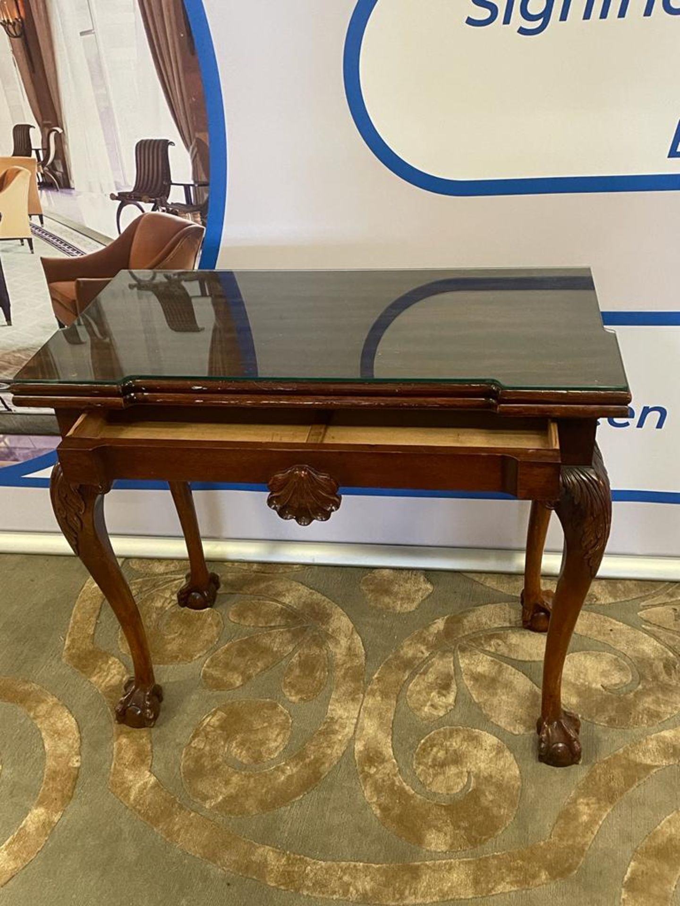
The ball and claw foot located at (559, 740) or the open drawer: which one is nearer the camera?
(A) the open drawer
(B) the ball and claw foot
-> A
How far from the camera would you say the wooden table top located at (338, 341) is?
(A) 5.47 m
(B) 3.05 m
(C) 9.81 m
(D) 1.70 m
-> D
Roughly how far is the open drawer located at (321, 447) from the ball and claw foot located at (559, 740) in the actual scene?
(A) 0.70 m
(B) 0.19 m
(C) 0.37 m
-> A
